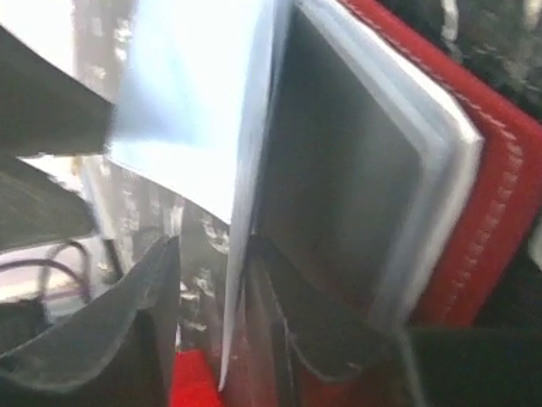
The distance from the camera to the surface at (162, 207) exceeds that to the surface at (19, 123) by fourteen centimetres.
The surface at (452, 283) lies at roughly eleven centimetres from the camera.
In the comparison between the surface at (200, 111) and the surface at (369, 45), the closer to the camera is the surface at (369, 45).
